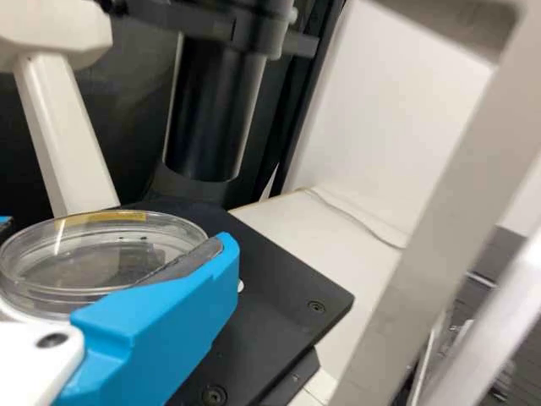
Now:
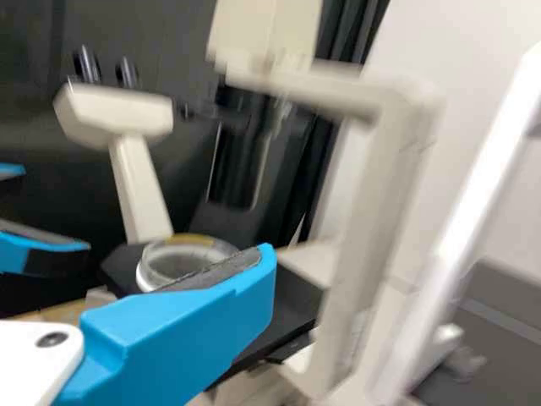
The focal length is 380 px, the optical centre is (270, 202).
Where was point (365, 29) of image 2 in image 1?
out of view
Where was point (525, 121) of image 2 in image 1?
out of view
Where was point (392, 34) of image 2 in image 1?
out of view
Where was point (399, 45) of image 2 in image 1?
out of view
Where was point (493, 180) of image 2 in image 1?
out of view
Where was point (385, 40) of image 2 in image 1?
out of view
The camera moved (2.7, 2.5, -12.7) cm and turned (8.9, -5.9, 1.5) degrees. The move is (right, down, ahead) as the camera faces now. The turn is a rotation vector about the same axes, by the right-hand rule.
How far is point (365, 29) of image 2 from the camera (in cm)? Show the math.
Match in image 1: out of view, so can't triangulate
Depth by eye ≈ 95.3 cm
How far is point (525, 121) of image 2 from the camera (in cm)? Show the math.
Match in image 1: out of view, so can't triangulate
Depth by eye ≈ 24.6 cm
